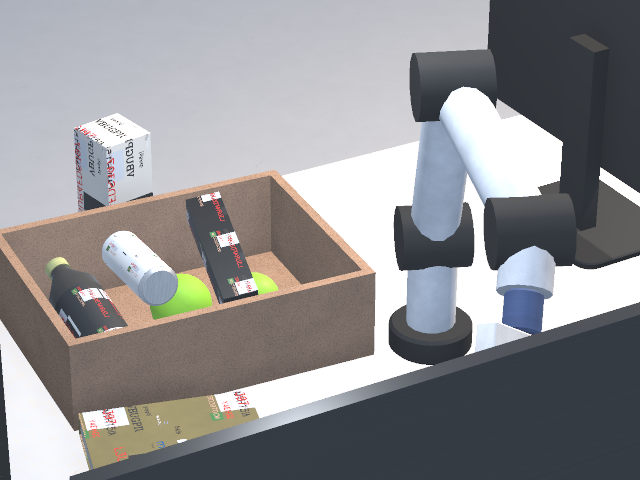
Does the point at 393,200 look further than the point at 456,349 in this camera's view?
Yes

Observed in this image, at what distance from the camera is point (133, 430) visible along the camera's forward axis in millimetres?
2572

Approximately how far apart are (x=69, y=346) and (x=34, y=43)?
335.0 centimetres

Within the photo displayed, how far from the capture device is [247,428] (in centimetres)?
203.4

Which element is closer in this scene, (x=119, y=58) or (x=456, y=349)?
(x=456, y=349)

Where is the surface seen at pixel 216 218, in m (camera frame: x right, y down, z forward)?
(-0.132, -0.027, 2.803)

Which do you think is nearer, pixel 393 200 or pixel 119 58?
pixel 393 200

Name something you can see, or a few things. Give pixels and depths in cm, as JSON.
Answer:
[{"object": "box", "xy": [220, 248], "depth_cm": 277.1}]

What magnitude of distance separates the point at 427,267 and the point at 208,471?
0.746 meters

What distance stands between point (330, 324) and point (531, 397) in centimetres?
57.1

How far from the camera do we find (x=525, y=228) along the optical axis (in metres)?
2.378

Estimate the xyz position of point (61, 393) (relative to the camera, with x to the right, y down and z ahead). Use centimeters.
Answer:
(-31.0, 18.4, 264.0)

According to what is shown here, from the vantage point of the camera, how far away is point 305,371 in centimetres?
273.7

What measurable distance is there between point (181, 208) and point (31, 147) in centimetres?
246.1

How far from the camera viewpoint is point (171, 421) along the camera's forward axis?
2589 mm

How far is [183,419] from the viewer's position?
2.593m

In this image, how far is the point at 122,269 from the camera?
2761 millimetres

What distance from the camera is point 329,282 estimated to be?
8.834ft
